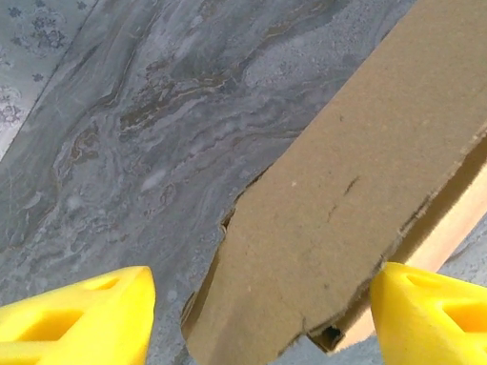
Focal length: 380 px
> How far are you from the cardboard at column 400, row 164? Measure from the fingertips. Use centimeters.
4.6 centimeters away.
